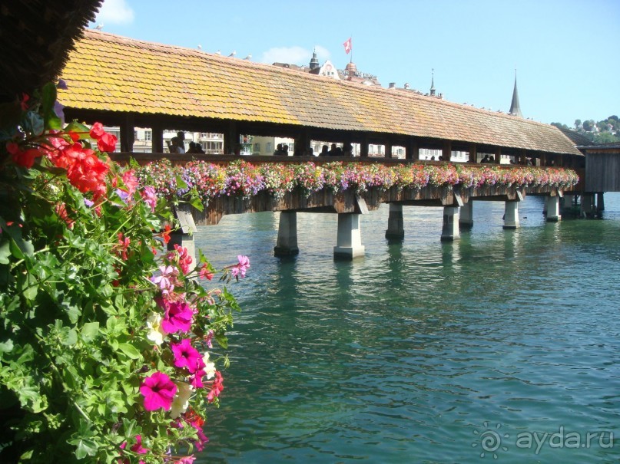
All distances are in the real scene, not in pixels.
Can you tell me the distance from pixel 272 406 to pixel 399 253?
13.5 metres

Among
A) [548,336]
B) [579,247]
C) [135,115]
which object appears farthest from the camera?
[579,247]

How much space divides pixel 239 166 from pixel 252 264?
513cm

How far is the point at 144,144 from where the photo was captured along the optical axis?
55469mm

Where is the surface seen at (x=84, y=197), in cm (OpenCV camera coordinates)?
(-92, -14, 290)

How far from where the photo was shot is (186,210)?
1223 centimetres

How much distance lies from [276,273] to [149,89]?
231 inches

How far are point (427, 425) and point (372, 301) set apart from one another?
6361mm

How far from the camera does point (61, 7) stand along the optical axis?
8.11ft

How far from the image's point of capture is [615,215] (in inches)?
1528

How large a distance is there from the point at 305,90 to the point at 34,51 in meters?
14.4

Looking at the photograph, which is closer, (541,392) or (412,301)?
(541,392)

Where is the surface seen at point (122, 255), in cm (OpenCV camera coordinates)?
(-79, 10, 300)

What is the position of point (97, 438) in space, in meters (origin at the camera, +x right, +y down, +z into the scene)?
(-0.74, 0.72, 2.49)

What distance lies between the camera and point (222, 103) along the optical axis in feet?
43.9

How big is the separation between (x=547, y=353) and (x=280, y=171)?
22.0 ft

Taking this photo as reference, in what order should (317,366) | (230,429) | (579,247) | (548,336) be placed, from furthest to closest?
(579,247)
(548,336)
(317,366)
(230,429)

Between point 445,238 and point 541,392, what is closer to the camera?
point 541,392

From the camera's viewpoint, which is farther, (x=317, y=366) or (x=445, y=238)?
(x=445, y=238)

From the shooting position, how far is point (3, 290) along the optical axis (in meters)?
2.50

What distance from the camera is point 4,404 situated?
2438mm

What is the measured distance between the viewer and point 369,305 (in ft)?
41.5

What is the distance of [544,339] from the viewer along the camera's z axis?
1010cm
